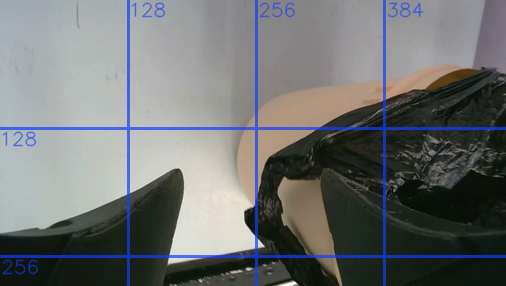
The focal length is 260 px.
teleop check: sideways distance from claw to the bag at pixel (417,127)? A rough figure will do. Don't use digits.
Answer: right one hundred four millimetres
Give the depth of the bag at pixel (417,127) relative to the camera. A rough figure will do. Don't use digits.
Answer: one hundred sixty millimetres
